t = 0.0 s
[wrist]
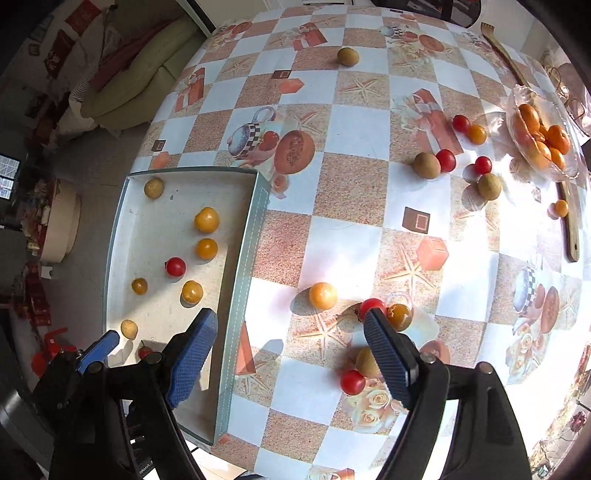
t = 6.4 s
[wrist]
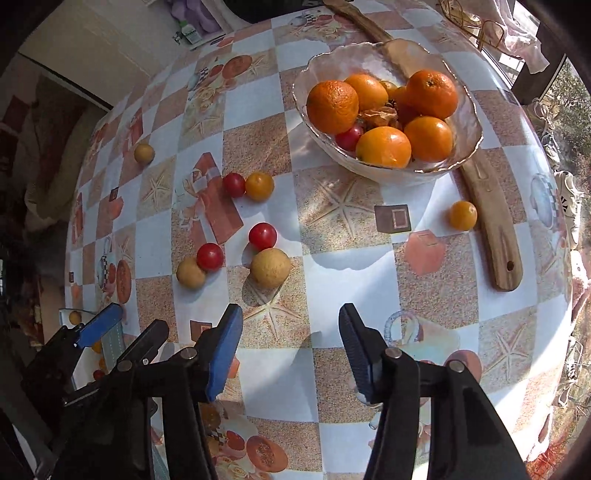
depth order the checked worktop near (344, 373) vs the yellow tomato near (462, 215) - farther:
the checked worktop
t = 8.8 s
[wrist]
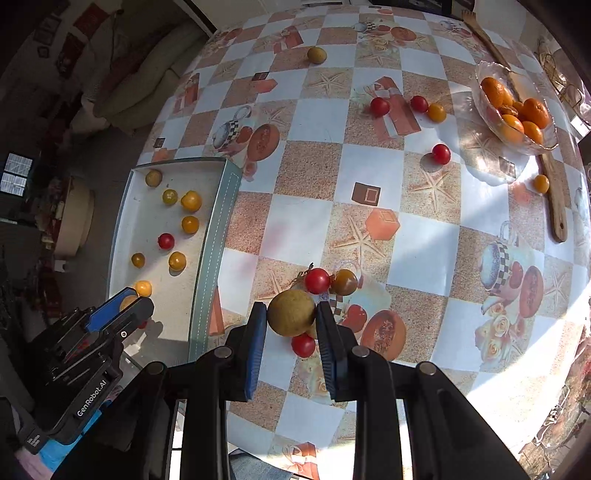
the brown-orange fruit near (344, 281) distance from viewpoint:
18.1 cm
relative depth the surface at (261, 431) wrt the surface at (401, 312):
2.9 cm
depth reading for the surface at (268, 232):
23.0 cm
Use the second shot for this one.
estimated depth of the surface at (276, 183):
17.1 cm
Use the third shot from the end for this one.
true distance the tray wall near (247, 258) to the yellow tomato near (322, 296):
7.1 cm
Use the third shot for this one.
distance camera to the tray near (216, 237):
22.8 cm
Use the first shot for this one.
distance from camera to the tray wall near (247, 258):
19.4 cm
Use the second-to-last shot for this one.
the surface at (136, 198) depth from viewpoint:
22.7 cm
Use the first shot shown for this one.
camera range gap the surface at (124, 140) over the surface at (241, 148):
99.8 cm
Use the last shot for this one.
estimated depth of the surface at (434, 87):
17.8 cm
